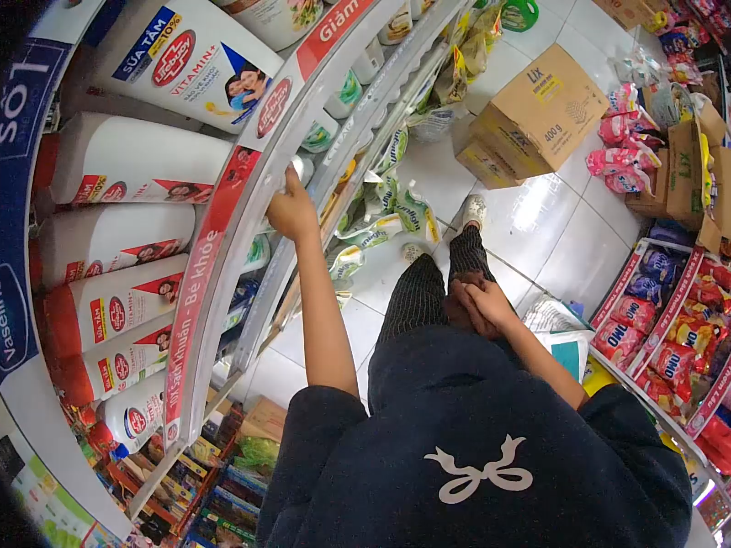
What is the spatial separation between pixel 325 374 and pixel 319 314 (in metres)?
0.073

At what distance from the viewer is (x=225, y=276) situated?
1.088ft

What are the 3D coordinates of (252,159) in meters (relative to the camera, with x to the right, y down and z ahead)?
(-0.123, -0.121, 0.267)

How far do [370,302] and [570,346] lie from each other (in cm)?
93.0

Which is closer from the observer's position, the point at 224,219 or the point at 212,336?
the point at 224,219

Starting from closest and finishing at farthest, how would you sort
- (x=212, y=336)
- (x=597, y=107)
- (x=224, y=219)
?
(x=224, y=219)
(x=212, y=336)
(x=597, y=107)

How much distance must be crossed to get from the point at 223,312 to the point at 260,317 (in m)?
0.283

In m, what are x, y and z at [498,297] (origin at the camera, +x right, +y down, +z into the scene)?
(0.224, 0.039, 0.438)

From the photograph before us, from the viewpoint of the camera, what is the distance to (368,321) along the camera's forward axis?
49.71 inches

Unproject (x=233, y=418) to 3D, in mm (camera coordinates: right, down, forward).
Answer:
(-787, 829, 1358)

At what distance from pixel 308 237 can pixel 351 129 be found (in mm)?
298

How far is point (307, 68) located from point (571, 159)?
4.561 feet

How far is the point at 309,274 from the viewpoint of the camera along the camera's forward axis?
1.162ft

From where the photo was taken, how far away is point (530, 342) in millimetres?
377

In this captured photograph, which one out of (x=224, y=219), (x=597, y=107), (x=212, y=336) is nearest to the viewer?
(x=224, y=219)

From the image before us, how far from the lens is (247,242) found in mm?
342

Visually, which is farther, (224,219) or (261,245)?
(261,245)

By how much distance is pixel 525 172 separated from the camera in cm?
71.5

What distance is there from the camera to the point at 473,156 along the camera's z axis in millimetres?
906

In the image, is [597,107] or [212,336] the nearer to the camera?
[212,336]

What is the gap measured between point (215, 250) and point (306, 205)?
0.435 feet

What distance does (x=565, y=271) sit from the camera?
1.142m

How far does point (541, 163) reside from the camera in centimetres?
60.6
